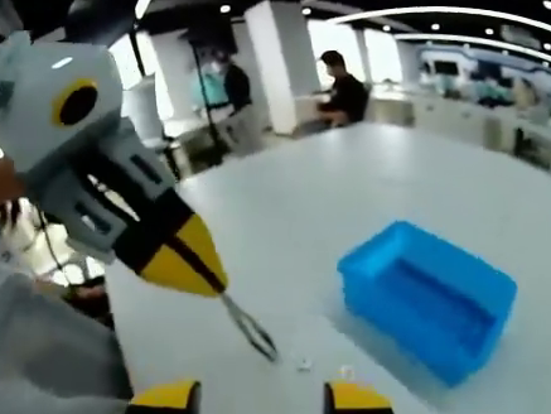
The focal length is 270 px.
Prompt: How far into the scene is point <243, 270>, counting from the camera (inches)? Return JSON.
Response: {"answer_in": 13.8}

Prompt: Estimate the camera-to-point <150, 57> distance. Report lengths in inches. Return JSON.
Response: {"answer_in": 136.8}

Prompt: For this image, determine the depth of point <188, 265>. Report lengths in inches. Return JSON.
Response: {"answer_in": 5.7}

